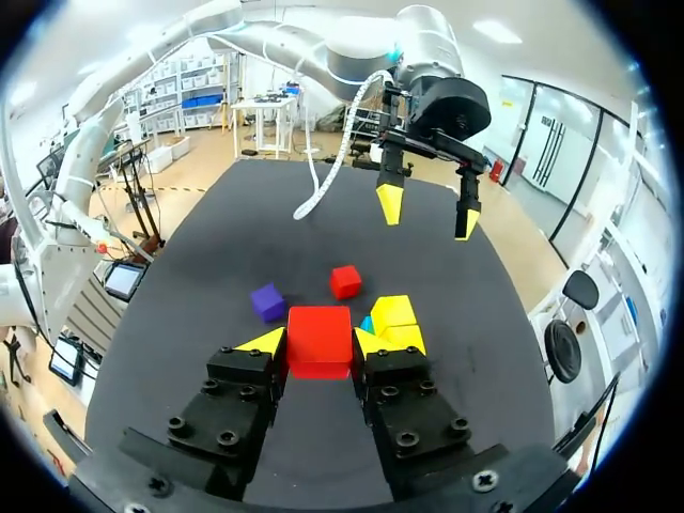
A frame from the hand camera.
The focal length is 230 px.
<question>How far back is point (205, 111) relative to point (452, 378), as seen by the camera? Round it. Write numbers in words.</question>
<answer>ten feet</answer>
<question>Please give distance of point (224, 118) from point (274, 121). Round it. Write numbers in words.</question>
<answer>three feet</answer>
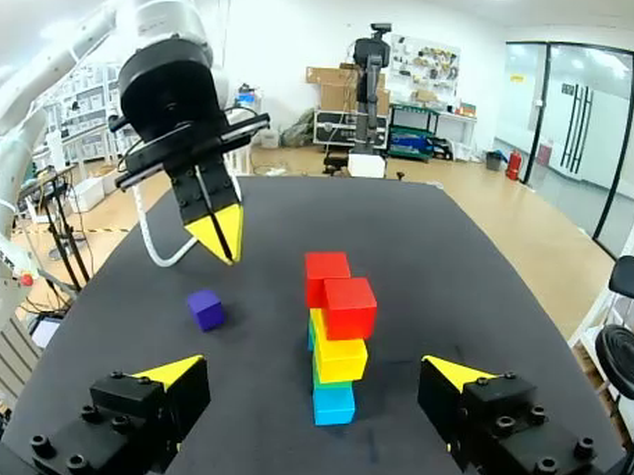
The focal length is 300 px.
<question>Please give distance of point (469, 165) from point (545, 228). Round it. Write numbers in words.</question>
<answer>six feet</answer>
